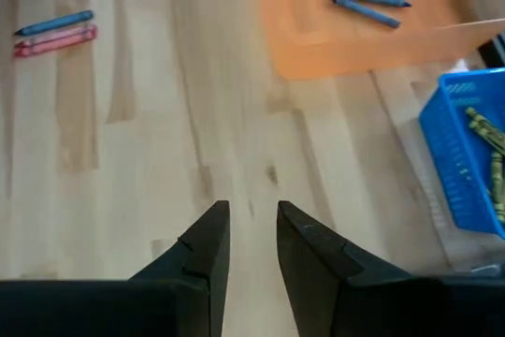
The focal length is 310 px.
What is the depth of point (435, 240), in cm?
29.1
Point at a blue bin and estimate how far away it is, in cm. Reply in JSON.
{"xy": [492, 90], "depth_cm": 30.9}
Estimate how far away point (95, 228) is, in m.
0.29
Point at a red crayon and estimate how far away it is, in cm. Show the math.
Position in the image: (27, 51)
Edges: (14, 55), (96, 32)
Size in the image = sqrt((96 - 14)^2 + (55 - 32)^2) = 85 px
Real size: about 9.5 cm
Depth = focal length * real size / size in the image = 310 * 9.5 / 85 = 34.6 cm
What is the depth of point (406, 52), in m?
0.32
